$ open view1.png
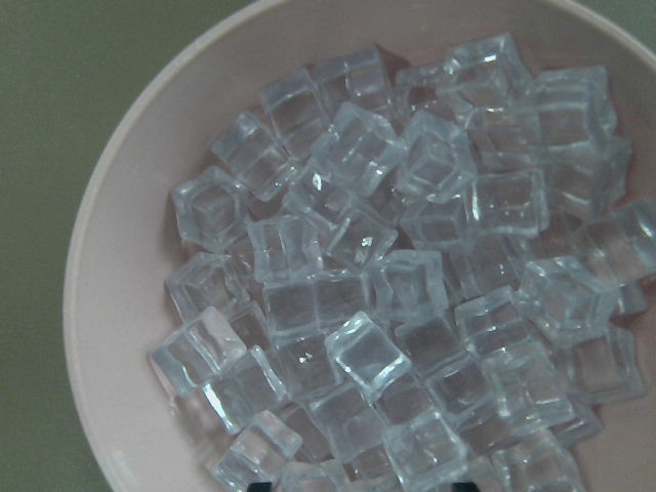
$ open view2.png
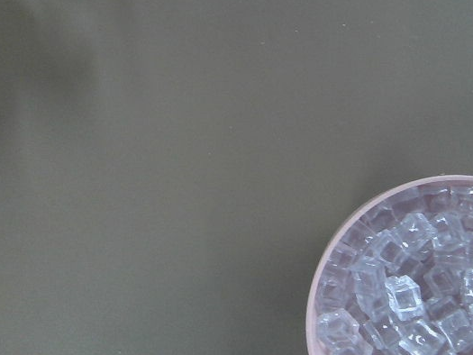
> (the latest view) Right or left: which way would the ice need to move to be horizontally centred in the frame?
Left.
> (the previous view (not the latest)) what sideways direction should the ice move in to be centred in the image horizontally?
Right.
